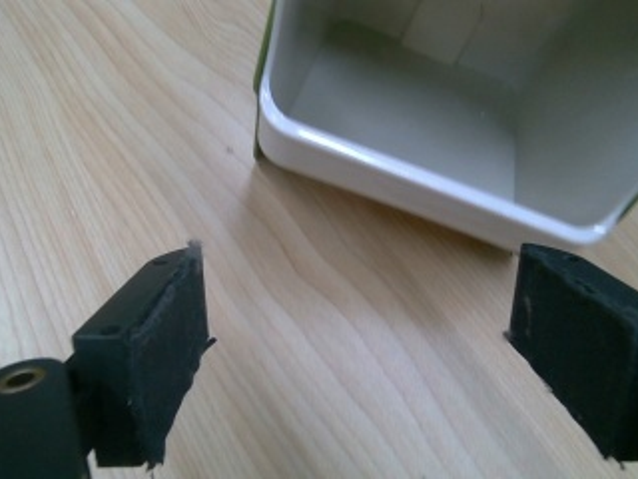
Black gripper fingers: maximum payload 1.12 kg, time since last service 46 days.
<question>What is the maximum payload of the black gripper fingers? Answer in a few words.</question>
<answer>1.12 kg</answer>
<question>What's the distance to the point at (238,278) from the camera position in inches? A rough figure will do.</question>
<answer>about 7 inches</answer>
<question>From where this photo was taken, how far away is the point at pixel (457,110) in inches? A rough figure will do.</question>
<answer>about 10 inches</answer>
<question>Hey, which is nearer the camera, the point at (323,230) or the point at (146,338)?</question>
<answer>the point at (146,338)</answer>
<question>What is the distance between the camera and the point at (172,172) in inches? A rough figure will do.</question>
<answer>about 8 inches</answer>
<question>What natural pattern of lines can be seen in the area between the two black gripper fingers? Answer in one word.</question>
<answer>Woodgrain</answer>
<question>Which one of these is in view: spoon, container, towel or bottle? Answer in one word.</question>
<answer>Container</answer>
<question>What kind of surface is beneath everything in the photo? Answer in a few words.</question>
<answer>A light wooden surface</answer>
